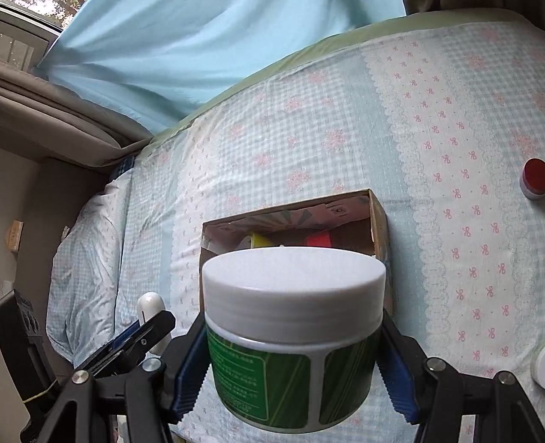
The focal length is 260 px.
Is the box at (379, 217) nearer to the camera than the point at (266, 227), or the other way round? In the comparison between the point at (266, 227) and the box at (379, 217), the closer to the camera is the box at (379, 217).
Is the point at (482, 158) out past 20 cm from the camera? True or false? true
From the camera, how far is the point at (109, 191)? The distance from the camera to the point at (109, 191) is 98.9 cm.
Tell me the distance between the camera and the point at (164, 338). The depth at the point at (164, 338) is 20.6 cm.
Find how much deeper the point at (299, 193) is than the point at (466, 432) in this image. Relative to the point at (466, 432), the point at (299, 193) is further back by 29.6 cm.
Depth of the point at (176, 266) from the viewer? The point at (176, 266) has a depth from the camera of 66.9 cm.
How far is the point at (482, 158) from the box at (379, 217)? The straight-line distance between the point at (482, 158) and the box at (379, 217) is 21.3 cm.
